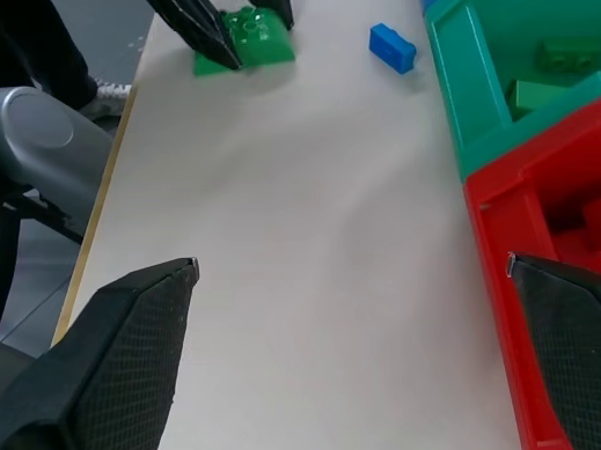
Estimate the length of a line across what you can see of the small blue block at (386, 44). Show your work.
Physical size ≈ 3.3 cm
Opposite edges: (370, 31), (412, 64)
Apparent size = √((412 − 370)² + (64 − 31)²) = 53 px
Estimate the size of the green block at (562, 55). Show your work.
Physical size ≈ 3.5 cm
Opposite edges: (537, 55), (600, 55)
Apparent size = 600 − 537 = 63 px
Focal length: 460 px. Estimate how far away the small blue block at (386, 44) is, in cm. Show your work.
Depth = focal length × physical size ÷ apparent size = 460 × 3.3 ÷ 53 = 28.6 cm
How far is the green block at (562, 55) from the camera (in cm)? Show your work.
Depth = focal length × physical size ÷ apparent size = 460 × 3.5 ÷ 63 = 25.6 cm
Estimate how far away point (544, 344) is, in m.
0.087
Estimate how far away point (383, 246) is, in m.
0.216
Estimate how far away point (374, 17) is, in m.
0.307
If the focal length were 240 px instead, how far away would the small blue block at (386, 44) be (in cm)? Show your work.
Depth = focal length × physical size ÷ apparent size = 240 × 3.3 ÷ 53 = 14.9 cm
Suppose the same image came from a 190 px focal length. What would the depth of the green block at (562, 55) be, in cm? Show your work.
Depth = focal length × physical size ÷ apparent size = 190 × 3.5 ÷ 63 = 10.6 cm
